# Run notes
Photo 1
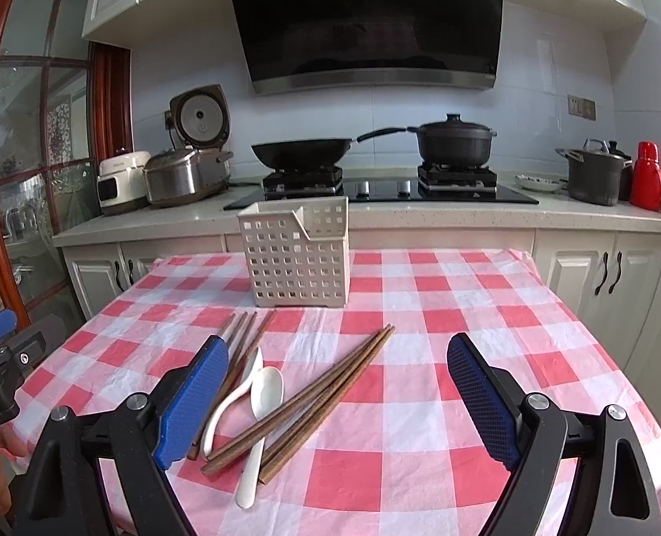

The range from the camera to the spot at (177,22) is 36 inches.
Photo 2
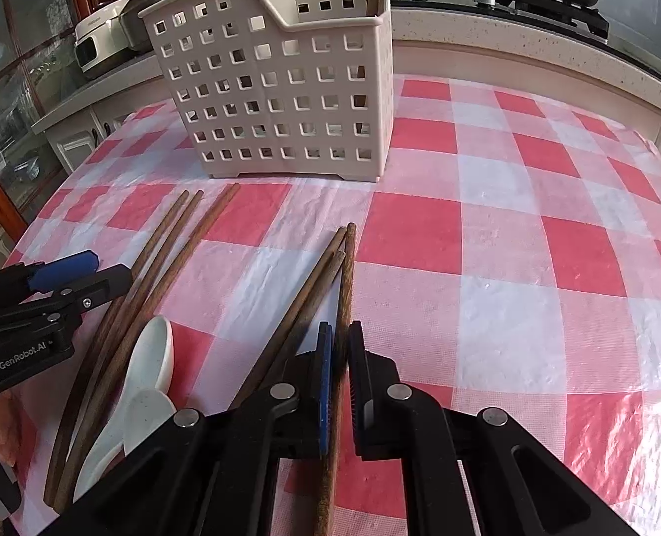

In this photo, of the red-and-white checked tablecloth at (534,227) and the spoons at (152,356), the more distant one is the red-and-white checked tablecloth.
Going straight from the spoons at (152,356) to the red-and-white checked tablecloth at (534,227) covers 9 inches.
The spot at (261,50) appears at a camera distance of 5 inches.
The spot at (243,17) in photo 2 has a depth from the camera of 5 inches.
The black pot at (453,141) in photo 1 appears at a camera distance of 29 inches.
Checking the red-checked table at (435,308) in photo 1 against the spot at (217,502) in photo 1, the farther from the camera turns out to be the red-checked table at (435,308) in photo 1.
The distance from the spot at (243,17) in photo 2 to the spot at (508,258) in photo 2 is 8 inches.
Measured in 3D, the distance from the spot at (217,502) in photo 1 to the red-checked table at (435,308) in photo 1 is 15 inches.
